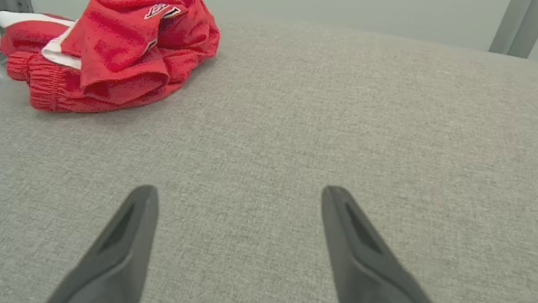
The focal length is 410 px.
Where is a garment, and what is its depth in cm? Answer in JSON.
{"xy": [103, 62], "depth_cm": 26.3}
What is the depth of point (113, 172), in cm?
24.6
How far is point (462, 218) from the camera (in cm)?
22.2
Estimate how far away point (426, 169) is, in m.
0.250
